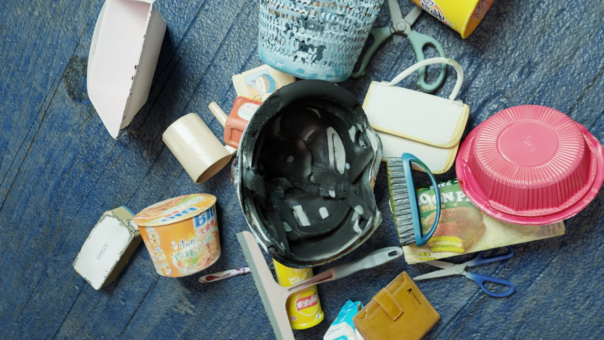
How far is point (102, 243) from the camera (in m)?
0.872
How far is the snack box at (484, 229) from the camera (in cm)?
69.2
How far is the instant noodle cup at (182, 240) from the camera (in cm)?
80.1
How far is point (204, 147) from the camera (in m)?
0.754
